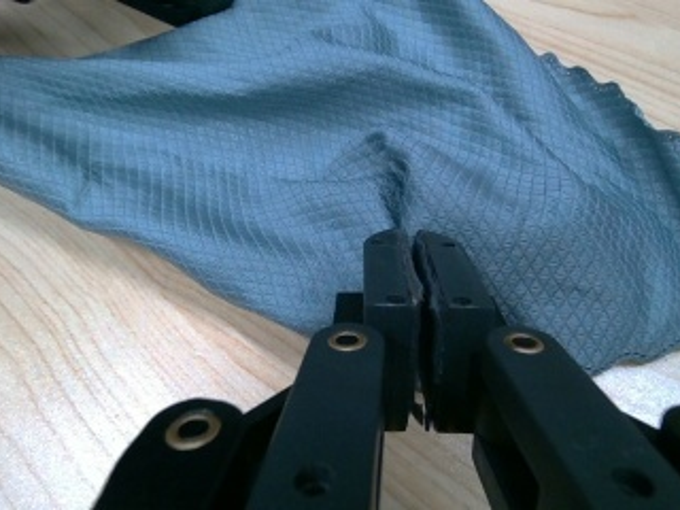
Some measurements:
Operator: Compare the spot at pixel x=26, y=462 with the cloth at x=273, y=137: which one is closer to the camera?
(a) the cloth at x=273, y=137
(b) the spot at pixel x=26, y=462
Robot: (b)
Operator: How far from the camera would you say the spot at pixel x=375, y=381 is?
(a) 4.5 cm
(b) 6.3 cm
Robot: (b)
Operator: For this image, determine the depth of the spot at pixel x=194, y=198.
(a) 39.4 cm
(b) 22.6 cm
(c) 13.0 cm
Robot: (c)
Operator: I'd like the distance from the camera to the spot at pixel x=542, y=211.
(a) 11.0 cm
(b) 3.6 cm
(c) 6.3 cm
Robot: (a)
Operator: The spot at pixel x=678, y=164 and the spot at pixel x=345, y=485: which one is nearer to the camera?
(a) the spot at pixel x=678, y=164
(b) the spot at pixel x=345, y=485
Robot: (b)
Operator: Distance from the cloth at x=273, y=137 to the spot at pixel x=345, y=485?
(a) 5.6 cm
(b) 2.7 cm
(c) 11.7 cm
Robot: (c)
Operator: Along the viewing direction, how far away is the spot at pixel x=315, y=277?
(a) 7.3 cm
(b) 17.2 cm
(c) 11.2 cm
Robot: (c)
